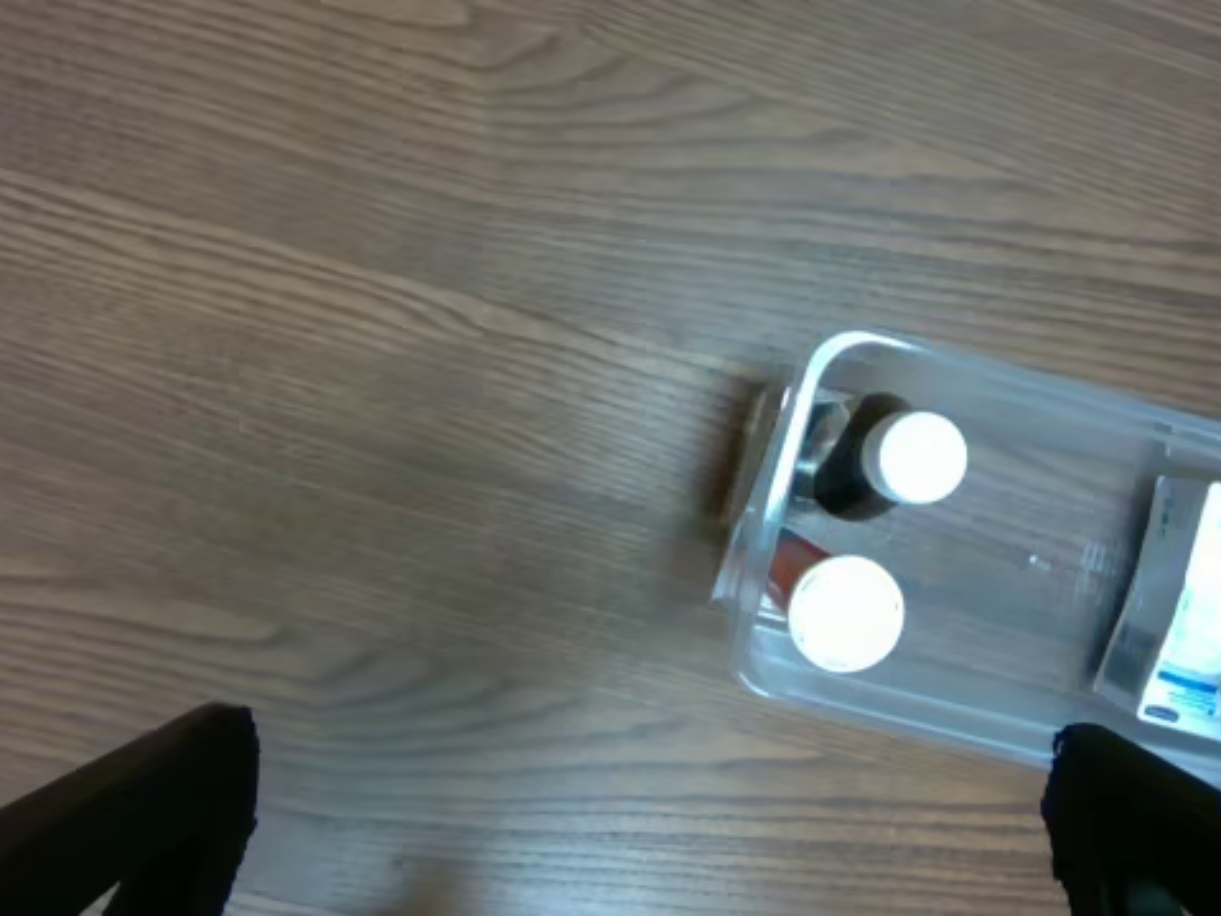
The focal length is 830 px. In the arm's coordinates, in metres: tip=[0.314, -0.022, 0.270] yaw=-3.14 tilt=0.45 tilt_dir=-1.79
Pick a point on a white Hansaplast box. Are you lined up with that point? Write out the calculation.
White Hansaplast box: at (1214, 665)
Spot straight below the gripper: (584, 521)
Gap right in the image ≈ 0.269 m
Gap up in the image ≈ -0.056 m
Image right, in the arm's axes = (cos(yaw), sin(yaw)) = (cos(-3.14), sin(-3.14)) = (-1.000, -0.002)
Image up, in the arm's axes = (-sin(yaw), cos(yaw)) = (0.002, -1.000)
Move = gap right × image right + gap up × image up = 0.269 × (-1.000, -0.002) + (-0.056) × (0.002, -1.000) = (-0.269, 0.055) m
New position = tip + move = (0.314, -0.022) + (-0.269, 0.055) = (0.045, 0.033) m
Length of the move = √((-0.269)² + 0.055²) = 0.275 m
Lined up (within 0.02 m)? 0.275 ≥ 0.02, so no
